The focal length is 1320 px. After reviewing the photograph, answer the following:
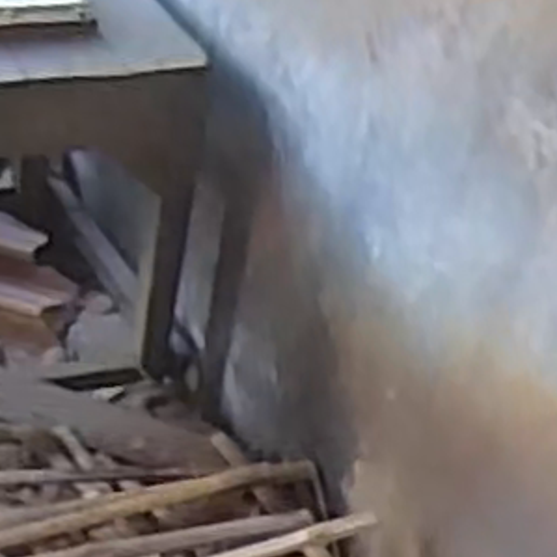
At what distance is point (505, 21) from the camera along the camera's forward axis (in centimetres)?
98.6

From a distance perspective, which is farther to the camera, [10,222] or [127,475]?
[10,222]

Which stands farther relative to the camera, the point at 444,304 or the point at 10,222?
the point at 10,222

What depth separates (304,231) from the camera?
50.76 inches

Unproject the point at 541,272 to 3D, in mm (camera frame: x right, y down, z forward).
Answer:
(194, -3, 991)

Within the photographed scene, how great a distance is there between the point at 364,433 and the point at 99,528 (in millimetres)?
266

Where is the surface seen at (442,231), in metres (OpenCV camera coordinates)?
(0.132, -0.037, 1.084)

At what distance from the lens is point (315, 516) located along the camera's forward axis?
4.020 feet

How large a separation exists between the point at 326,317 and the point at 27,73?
0.360 metres

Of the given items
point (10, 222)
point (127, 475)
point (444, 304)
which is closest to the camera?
point (444, 304)

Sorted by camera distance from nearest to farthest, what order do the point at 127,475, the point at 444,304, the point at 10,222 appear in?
the point at 444,304, the point at 127,475, the point at 10,222

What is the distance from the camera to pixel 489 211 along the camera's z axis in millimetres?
1028

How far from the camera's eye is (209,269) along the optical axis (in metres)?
1.465

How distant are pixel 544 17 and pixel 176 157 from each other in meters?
0.579

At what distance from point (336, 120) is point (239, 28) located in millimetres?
160

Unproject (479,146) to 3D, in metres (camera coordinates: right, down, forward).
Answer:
(0.152, -0.099, 1.027)

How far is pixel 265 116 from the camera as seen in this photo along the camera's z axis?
4.303 ft

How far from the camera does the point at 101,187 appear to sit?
151.0cm

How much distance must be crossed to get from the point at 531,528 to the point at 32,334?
704 millimetres

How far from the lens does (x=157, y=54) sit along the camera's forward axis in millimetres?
1297

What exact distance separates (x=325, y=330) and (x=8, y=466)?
1.125 feet

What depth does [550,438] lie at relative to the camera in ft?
3.368
